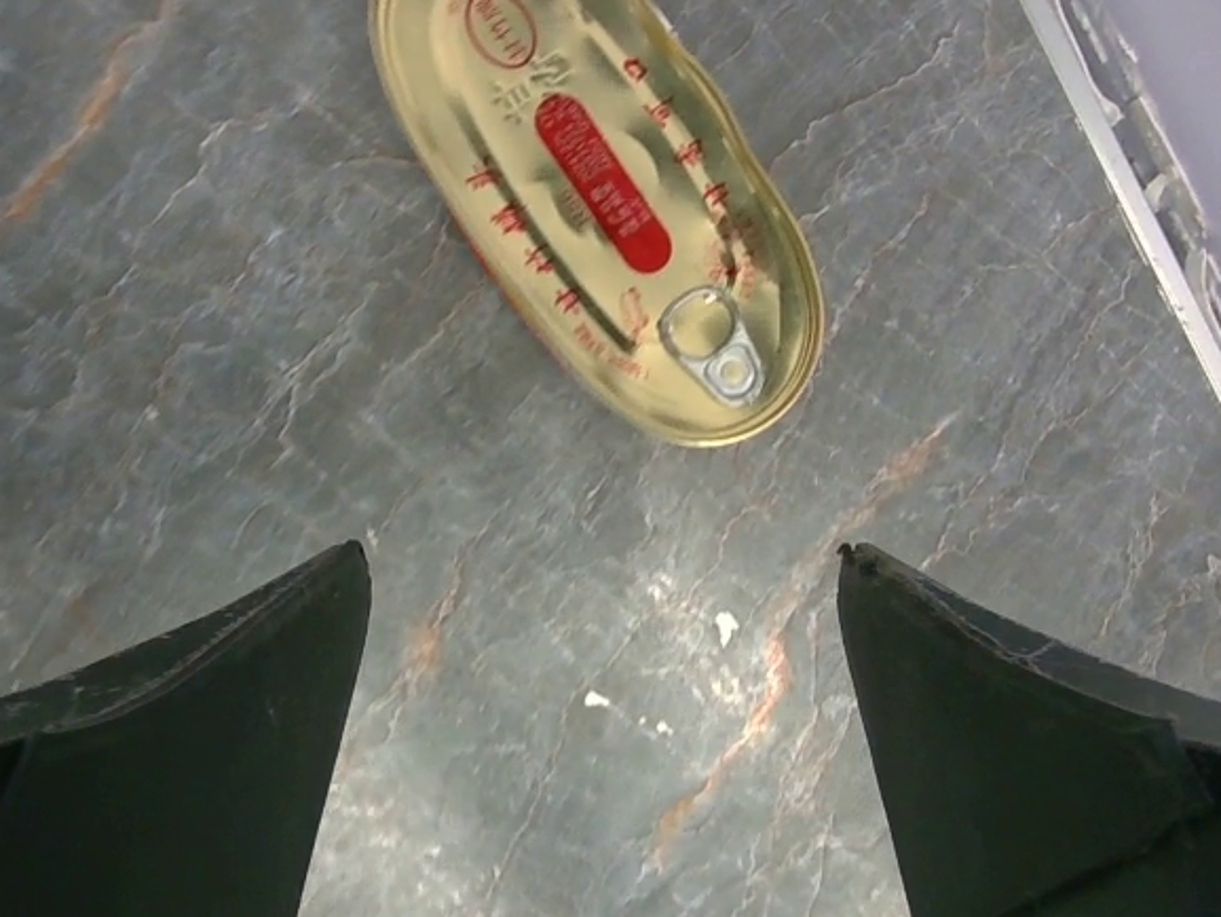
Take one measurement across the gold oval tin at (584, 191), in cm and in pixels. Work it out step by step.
Real span ≈ 7.3 cm
Edges: (479, 255), (726, 107)
Span in pixels = sqrt((726 - 479)^2 + (255 - 107)^2) = 288 px
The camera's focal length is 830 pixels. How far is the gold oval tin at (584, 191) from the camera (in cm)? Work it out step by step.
Depth = focal length * real span / span in pixels = 830 * 7.3 / 288 = 21.0 cm
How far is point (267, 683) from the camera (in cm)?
10.5
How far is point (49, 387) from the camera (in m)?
0.23
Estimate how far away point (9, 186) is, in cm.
22.4
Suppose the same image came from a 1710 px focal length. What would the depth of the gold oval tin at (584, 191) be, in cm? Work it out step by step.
Depth = focal length * real span / span in pixels = 1710 * 7.3 / 288 = 43.3 cm
